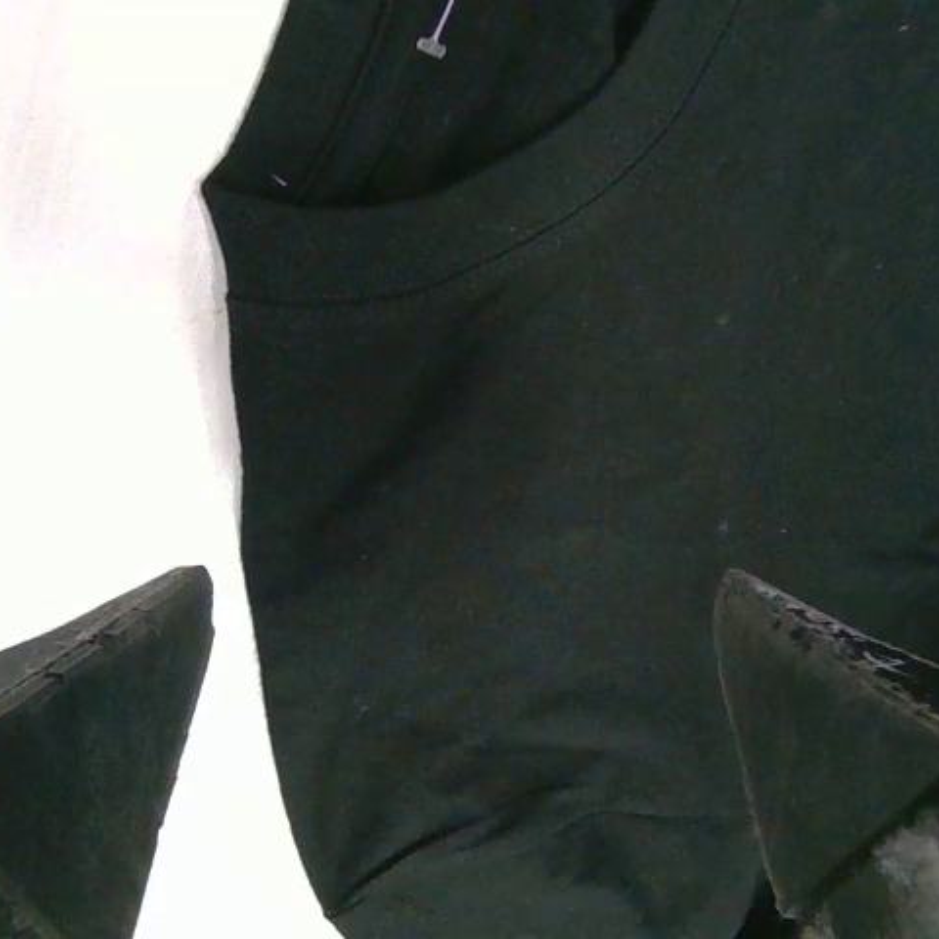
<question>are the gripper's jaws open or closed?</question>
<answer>open</answer>
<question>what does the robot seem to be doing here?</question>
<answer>it looks like it's getting ready to handle a piece of clothing, maybe to grab or fold it.</answer>
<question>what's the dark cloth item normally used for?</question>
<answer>it's a shirt, so it's worn on the upper body.</answer>
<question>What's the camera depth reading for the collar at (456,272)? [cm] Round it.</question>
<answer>~18 centimeters.</answer>
